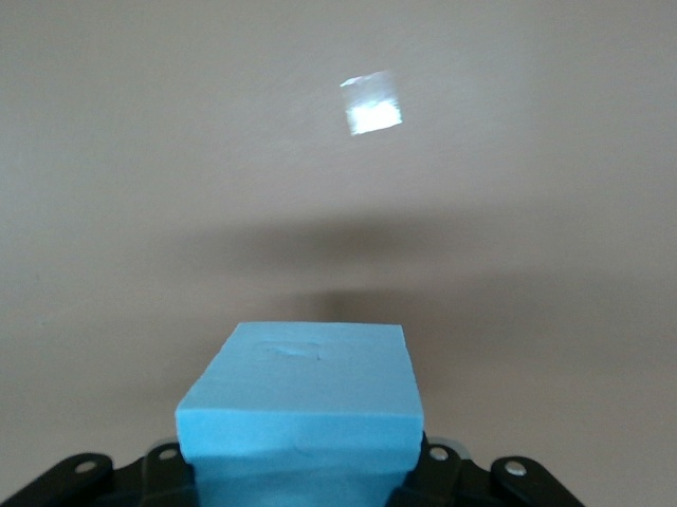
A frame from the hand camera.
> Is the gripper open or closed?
The gripper looks closed around something.
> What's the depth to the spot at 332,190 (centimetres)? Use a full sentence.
The camera sees the spot at 332,190 at a depth of 23.5 cm.
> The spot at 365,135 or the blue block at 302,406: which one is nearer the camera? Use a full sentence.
Looking at the spot at 365,135 and the blue block at 302,406, the camera sits closer to the blue block at 302,406.
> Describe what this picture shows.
A black gripper at the bottom edge with a light blue block between its jaws, above a plain greyish-beige surface with soft shadows and a small shiny square patch.
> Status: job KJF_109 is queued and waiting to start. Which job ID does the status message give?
KJF_109
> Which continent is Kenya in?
Kenya is in Africa.
